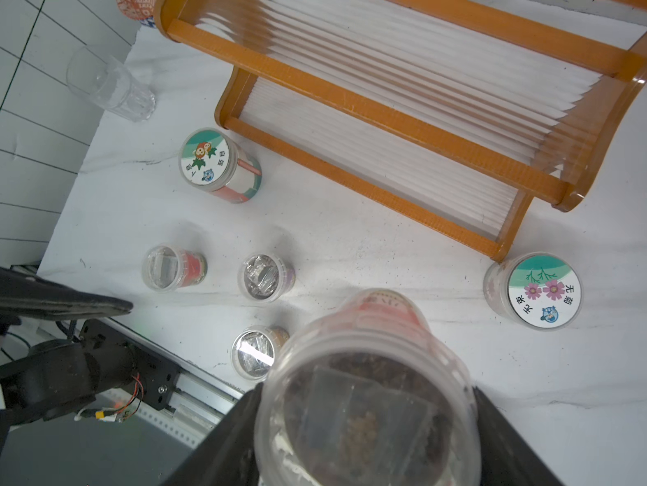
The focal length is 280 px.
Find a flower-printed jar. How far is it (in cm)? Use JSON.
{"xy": [217, 167], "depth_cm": 39.0}
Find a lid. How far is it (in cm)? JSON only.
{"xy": [543, 287], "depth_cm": 31.2}
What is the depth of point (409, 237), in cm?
42.7
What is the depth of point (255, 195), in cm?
47.1
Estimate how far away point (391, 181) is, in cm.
43.7
